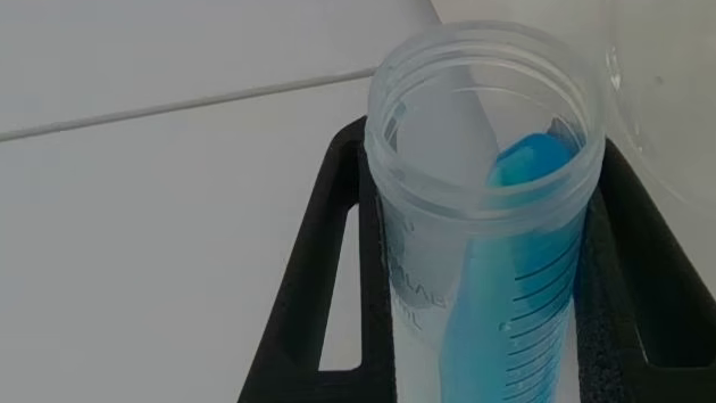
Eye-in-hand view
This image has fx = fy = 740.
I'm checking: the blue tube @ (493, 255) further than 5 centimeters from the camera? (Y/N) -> Y
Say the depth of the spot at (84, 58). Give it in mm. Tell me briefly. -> The distance between the lens and the spot at (84, 58) is 414 millimeters.
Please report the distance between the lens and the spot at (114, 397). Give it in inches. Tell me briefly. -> The spot at (114, 397) lies at roughly 13.9 inches from the camera.
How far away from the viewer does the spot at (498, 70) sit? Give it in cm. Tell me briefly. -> Seen from the camera, the spot at (498, 70) lies at a depth of 12.7 centimeters.
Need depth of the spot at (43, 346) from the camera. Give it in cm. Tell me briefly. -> The z-distance from the camera to the spot at (43, 346) is 35.5 centimeters.
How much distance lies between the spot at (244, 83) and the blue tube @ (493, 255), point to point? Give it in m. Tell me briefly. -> The blue tube @ (493, 255) lies at a distance from the spot at (244, 83) of about 0.347 meters.
